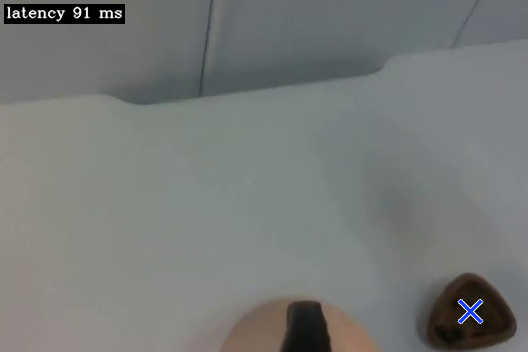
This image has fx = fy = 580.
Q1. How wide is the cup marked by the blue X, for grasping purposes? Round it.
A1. ~9 centimeters

